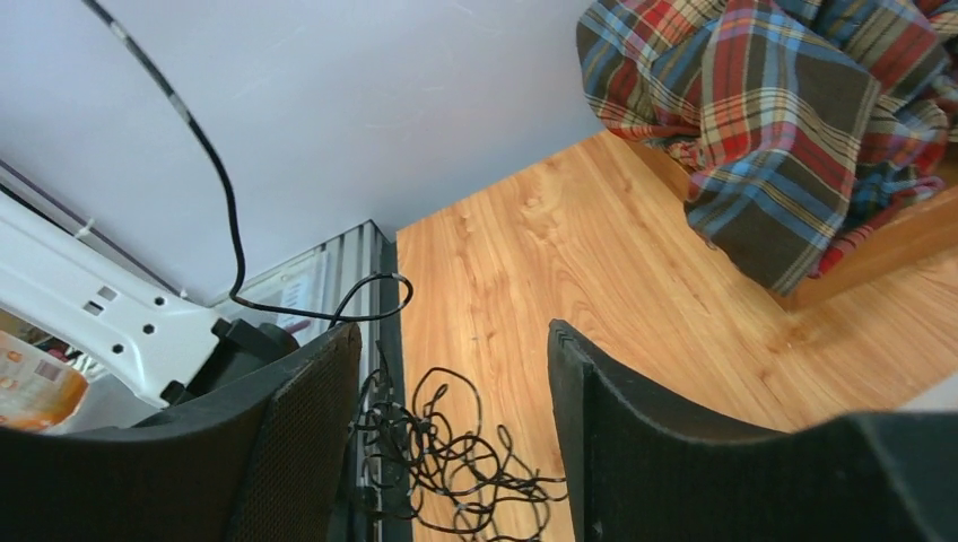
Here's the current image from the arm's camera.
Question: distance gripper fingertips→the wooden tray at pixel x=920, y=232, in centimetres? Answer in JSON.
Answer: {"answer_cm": 31}

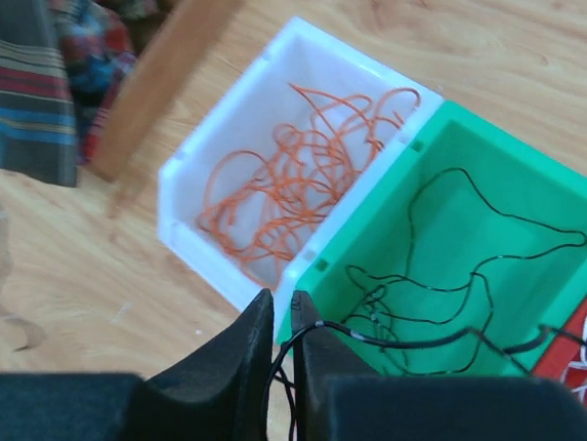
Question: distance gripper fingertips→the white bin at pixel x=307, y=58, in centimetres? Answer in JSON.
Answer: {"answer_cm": 21}

